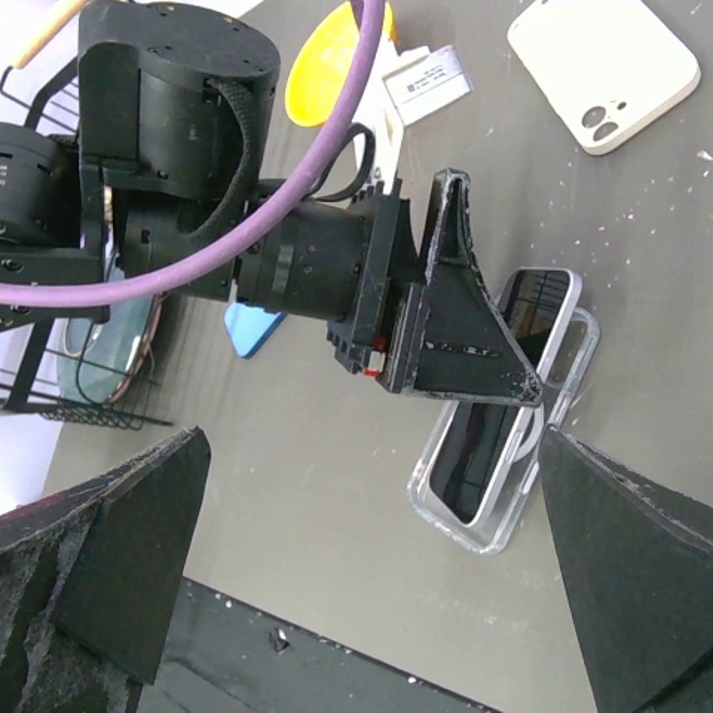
**Question:** would 70 cm of forward travel leave the gripper short of the cream-backed phone at pixel <605, 67>
Answer yes or no.
**Answer:** No

**Question:** I'm aiming for the cream-backed phone at pixel <605, 67>: left or right from here?
**Answer:** Right

